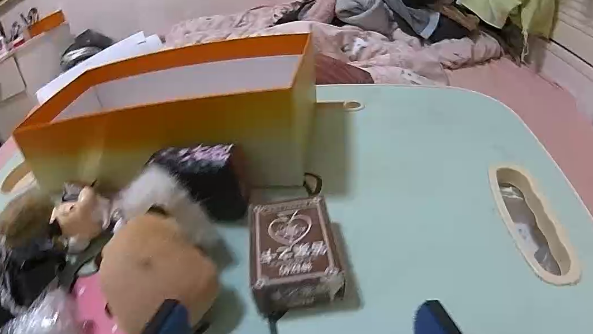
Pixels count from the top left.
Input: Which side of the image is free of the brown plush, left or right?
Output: right
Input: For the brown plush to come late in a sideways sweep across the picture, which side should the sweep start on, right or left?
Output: right
